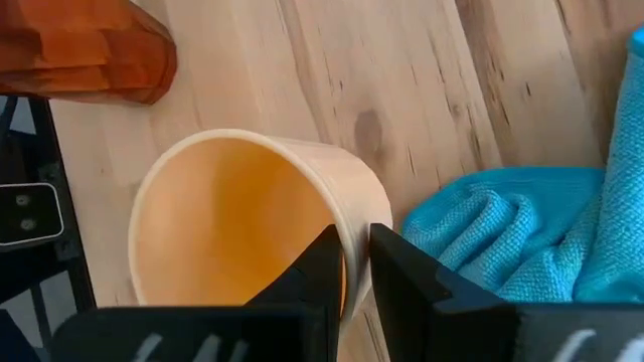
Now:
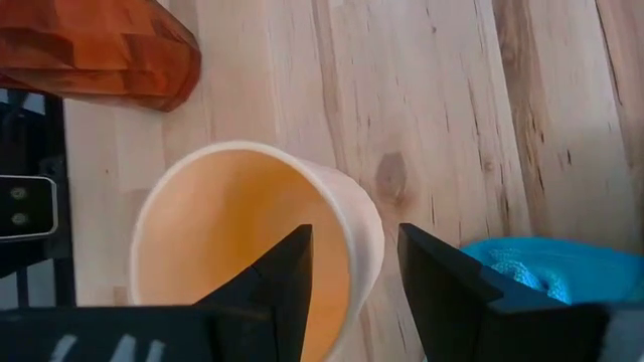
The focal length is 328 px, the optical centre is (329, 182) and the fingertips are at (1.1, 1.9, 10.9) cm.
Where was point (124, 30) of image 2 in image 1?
[95, 26]
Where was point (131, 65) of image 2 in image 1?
[108, 60]
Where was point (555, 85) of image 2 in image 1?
[509, 25]
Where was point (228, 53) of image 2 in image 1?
[201, 39]
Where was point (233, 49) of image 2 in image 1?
[205, 35]
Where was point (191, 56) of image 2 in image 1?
[166, 47]
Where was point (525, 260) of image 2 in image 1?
[497, 188]
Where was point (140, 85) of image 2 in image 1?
[120, 79]
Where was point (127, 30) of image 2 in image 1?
[98, 26]
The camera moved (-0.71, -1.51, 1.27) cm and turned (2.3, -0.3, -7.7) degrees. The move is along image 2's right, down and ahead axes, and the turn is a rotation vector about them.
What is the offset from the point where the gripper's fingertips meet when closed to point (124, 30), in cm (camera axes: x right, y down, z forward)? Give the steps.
In image 1: (95, 26)
Lens distortion: small, but there's too little parallax to triangulate reliably
Depth: about 16.3 cm
Right of the camera: about -10.4 cm
Down from the camera: about -7.7 cm
Offset = (right, down, depth) - fingertips = (-10.4, -7.7, 16.3) - (1.1, 1.9, 10.9) = (-11.5, -9.6, 5.4) cm
Is that point where the fingertips would close? no
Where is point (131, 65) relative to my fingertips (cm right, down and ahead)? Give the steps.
In image 1: (108, 60)
Lens distortion: small, but there's too little parallax to triangulate reliably
Depth: about 17.4 cm
Right of the camera: about -10.7 cm
Down from the camera: about -6.3 cm
Offset = (right, down, depth) - fingertips = (-10.7, -6.3, 17.4) - (1.1, 1.9, 10.9) = (-11.8, -8.2, 6.5) cm
Is that point where the fingertips would close? no
